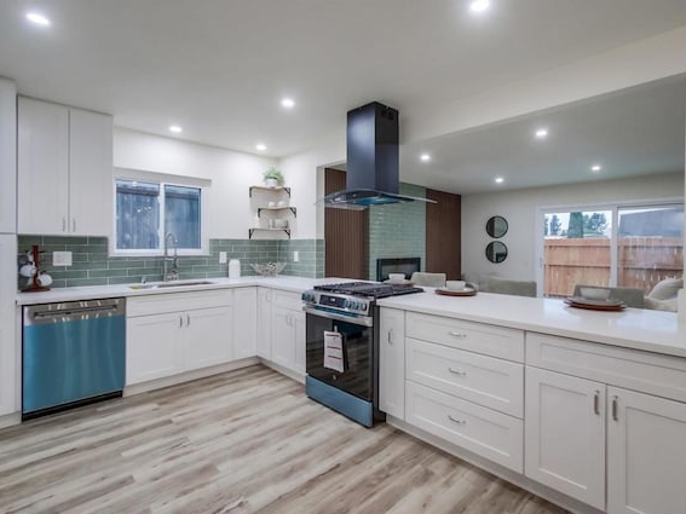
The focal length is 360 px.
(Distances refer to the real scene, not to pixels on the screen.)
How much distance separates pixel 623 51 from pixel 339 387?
9.14 ft

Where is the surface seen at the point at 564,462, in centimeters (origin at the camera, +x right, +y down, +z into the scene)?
(103, 96, 165)

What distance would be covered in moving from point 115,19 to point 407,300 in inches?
90.4

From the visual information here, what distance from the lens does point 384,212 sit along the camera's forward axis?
5821mm

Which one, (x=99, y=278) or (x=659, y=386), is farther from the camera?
(x=99, y=278)

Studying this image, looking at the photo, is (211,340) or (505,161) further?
(505,161)

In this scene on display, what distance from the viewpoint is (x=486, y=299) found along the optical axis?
2.56 m

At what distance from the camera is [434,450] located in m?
2.24

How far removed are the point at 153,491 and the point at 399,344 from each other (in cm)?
158

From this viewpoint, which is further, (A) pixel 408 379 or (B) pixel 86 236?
(B) pixel 86 236

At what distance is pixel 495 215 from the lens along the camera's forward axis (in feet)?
23.9

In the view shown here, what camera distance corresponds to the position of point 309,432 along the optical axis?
247 cm

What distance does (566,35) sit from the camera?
1921 mm

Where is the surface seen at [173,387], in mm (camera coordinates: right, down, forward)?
(-1529, 1183, 3335)

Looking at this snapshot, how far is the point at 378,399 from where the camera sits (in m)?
2.54

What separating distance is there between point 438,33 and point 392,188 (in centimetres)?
126

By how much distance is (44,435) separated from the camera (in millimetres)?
2490

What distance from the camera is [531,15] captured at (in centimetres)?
177

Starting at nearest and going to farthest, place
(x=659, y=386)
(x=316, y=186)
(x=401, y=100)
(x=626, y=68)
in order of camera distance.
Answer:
1. (x=659, y=386)
2. (x=626, y=68)
3. (x=401, y=100)
4. (x=316, y=186)

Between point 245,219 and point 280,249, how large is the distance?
58 cm

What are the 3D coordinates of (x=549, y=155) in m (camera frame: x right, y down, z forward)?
(2.53, -1.24, 4.35)

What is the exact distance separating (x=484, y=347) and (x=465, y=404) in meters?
0.37

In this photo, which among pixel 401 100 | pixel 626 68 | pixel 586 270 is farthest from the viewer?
pixel 586 270
